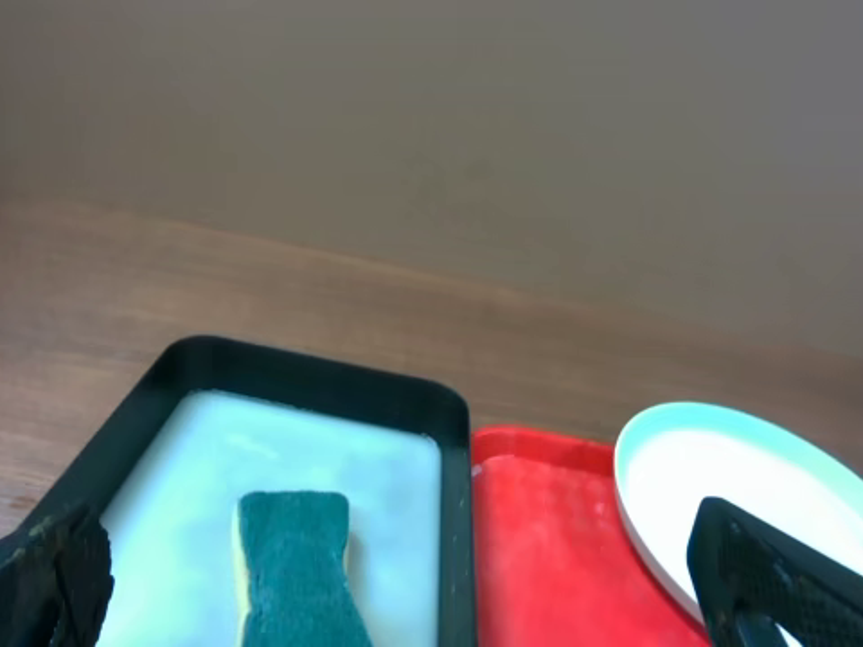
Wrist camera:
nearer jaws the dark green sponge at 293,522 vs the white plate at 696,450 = The dark green sponge.
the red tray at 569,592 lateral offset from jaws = Right 8.8 cm.
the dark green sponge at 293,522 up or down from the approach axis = Down.
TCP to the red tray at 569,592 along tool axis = 13.9 cm.
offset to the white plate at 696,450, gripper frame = Right 20.3 cm, down 17.9 cm, forward 24.9 cm.
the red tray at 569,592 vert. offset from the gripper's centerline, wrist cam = Down 18.5 cm.
